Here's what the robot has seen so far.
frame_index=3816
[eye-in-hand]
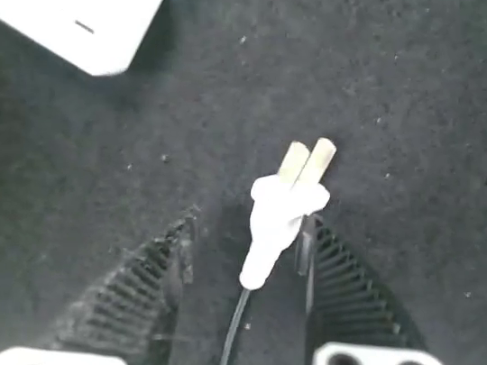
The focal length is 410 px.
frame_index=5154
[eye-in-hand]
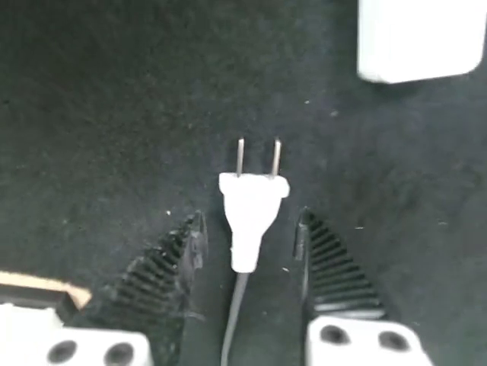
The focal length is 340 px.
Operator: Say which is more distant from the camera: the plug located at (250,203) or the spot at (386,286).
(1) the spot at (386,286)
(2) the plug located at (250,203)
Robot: 1
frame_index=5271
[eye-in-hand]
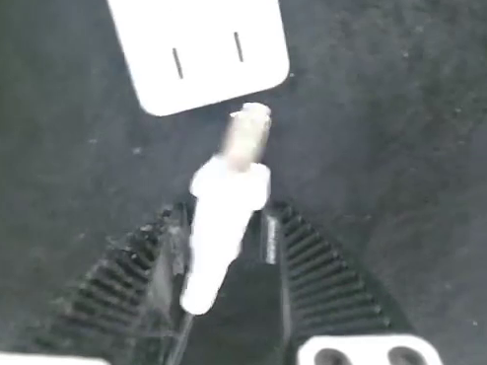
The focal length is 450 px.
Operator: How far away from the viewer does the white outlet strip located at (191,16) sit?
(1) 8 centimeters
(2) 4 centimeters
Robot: 1
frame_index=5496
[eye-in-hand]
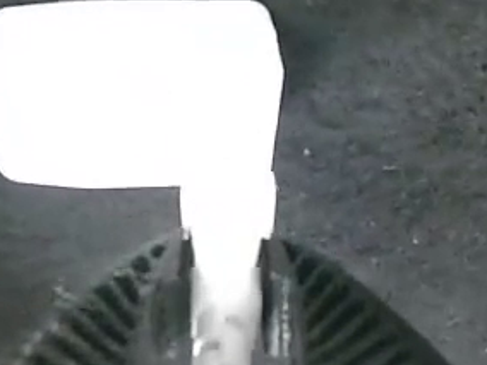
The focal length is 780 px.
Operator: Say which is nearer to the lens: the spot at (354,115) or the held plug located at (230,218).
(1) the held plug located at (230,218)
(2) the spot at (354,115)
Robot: 1
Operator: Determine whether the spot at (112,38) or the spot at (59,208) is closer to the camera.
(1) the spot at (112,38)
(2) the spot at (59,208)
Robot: 1
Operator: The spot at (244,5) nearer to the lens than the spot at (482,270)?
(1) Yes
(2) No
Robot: 1
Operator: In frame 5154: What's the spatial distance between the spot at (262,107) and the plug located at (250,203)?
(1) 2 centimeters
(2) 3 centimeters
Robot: 2
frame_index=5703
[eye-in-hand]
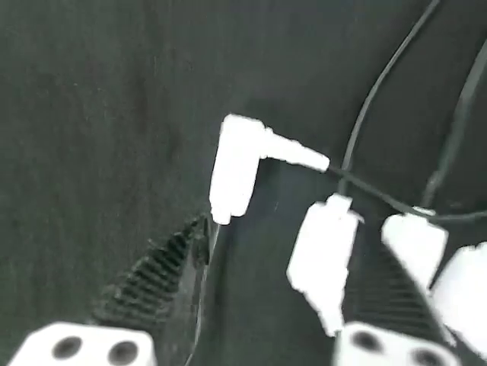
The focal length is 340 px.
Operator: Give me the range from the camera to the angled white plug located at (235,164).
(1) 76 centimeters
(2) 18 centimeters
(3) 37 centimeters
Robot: 2
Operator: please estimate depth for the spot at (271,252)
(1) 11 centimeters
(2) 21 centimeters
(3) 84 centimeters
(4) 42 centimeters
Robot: 2
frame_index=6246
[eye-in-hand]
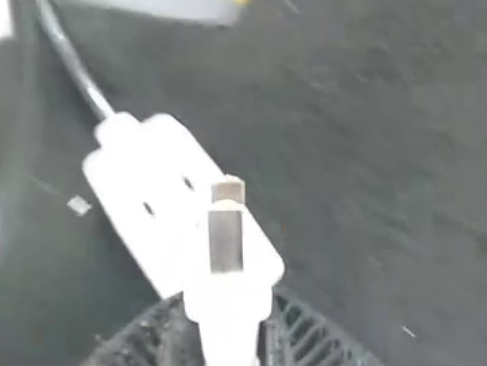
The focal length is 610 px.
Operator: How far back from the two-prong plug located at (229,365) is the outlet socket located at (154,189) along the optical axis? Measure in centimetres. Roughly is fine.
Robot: 3 centimeters
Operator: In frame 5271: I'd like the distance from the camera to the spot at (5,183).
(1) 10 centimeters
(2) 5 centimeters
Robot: 1
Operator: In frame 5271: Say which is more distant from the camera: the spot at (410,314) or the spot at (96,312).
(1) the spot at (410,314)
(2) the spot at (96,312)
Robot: 1
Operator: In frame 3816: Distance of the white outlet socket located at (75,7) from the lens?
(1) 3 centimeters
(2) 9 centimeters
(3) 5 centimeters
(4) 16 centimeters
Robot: 2
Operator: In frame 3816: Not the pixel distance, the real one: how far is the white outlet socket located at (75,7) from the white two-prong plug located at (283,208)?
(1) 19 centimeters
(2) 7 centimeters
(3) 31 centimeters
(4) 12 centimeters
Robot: 2
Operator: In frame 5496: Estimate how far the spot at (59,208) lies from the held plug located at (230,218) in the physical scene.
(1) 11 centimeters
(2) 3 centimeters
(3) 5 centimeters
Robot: 3
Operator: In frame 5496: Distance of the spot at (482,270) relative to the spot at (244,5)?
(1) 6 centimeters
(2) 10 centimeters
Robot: 2
